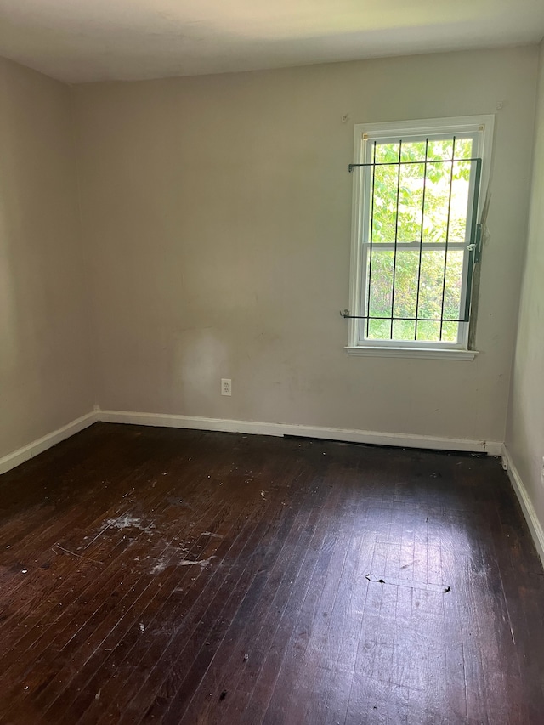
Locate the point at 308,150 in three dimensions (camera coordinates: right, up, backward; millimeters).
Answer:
(232, 1356, -3168)

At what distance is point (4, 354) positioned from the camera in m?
3.06

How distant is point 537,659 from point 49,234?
3495mm

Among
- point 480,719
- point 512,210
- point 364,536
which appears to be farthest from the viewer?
point 512,210

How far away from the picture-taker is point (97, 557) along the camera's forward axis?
220 cm

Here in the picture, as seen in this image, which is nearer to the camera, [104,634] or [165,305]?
[104,634]

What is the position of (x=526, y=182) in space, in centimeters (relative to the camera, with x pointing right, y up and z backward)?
(148, 104, -287)

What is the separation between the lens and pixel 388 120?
9.86 ft

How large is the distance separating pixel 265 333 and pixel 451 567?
6.33ft

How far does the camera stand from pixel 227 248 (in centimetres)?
343

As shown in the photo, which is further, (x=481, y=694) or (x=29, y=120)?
(x=29, y=120)

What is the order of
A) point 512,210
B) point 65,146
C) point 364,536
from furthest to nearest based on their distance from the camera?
point 65,146, point 512,210, point 364,536

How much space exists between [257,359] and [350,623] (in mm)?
2034

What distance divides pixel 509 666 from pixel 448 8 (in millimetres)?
2752

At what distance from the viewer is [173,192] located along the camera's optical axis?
3.44 meters

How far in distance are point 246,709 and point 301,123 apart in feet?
10.1

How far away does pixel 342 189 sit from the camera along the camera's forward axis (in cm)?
316

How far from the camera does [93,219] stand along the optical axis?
363 centimetres

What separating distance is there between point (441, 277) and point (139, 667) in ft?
8.68

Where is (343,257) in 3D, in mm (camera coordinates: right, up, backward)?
(471, 691, -3240)

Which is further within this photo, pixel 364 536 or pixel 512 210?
pixel 512 210

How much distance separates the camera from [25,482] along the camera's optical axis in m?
2.95

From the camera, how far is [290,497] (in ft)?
8.96
